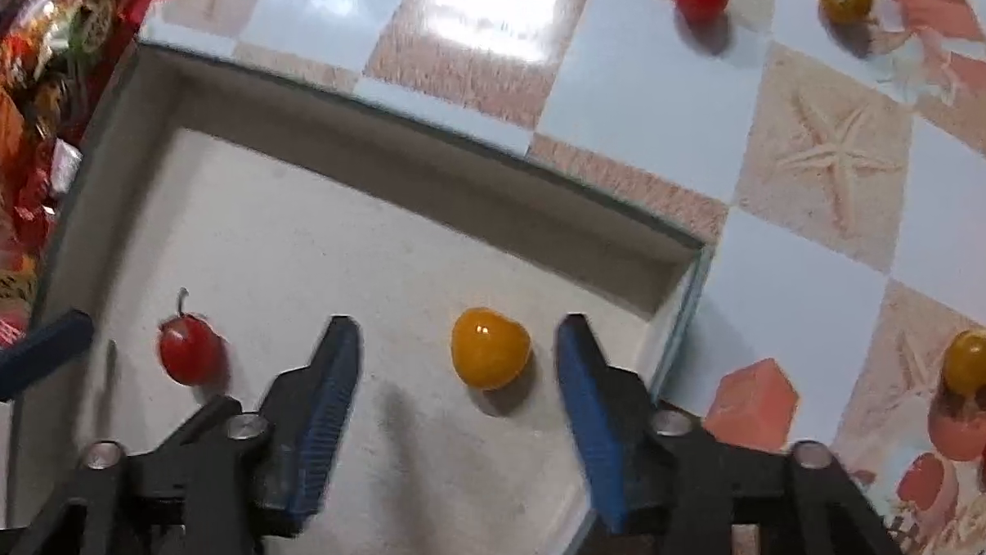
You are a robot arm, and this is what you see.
**Question:** 2 inches wide hole, the yellow fruit near column 488, row 344 pass or not
A: Yes
B: No
**Answer:** A: Yes

**Question:** Give the depth of the yellow fruit near column 488, row 344 relative to the camera. Roughly is fine.
**Answer:** 5 inches

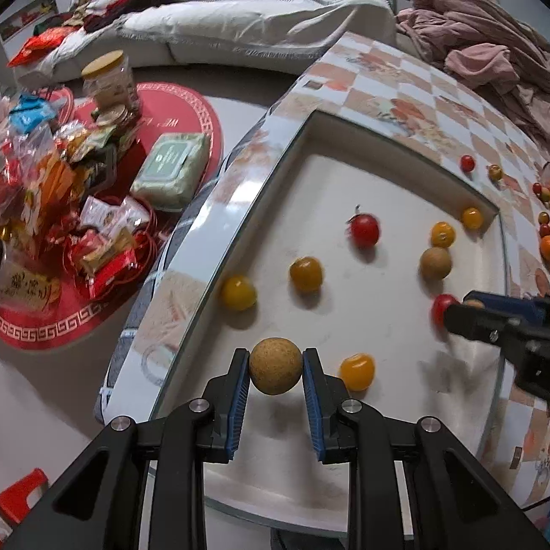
**Question:** Give the depth of the shallow white tray relative to the camera.
A: 7 inches
B: 4 inches
C: 11 inches
**Answer:** A: 7 inches

